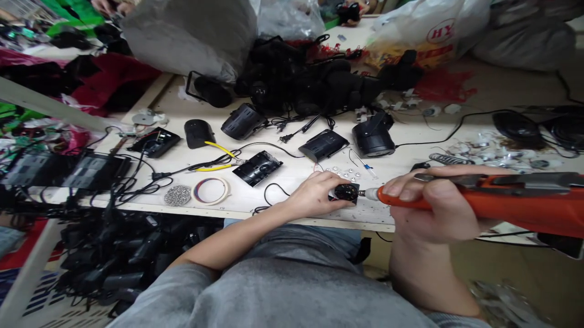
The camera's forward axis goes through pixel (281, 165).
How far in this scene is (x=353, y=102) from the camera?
1.328 ft

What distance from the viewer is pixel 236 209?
1.137 ft

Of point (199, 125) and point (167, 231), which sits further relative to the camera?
point (167, 231)

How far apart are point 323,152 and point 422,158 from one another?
0.896ft

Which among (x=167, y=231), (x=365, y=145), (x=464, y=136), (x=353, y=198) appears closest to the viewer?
(x=353, y=198)

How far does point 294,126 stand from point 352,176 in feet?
0.82

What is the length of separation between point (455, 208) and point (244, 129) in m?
0.38

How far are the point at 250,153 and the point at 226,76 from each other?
33.6cm

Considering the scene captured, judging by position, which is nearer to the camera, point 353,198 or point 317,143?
point 353,198

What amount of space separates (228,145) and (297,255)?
38.2cm

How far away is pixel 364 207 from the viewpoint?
33.6 cm

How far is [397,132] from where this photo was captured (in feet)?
1.36

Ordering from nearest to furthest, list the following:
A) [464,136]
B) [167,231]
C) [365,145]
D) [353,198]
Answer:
[353,198], [365,145], [464,136], [167,231]

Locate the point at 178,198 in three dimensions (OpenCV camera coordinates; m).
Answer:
(-0.259, 0.111, 0.356)

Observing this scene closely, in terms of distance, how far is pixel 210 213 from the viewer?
13.22 inches

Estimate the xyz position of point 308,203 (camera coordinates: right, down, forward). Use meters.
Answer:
(0.046, 0.087, 0.245)

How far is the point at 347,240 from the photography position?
0.41 metres

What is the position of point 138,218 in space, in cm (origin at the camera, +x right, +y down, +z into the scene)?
(-71.9, 35.2, 70.8)

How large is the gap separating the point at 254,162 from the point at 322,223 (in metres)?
0.25

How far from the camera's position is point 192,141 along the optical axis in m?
0.38

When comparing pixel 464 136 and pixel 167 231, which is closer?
pixel 464 136

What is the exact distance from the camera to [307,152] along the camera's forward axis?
369 mm

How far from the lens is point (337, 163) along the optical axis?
1.256 ft
